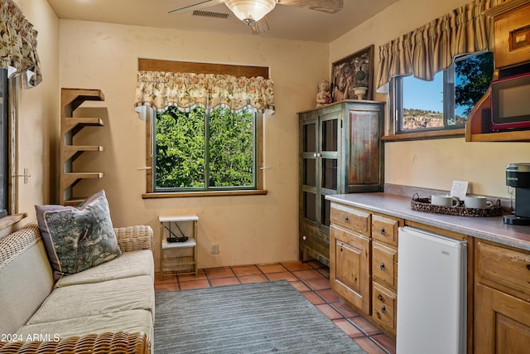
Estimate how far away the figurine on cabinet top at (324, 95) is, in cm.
441.8
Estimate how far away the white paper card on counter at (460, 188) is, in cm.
273.4
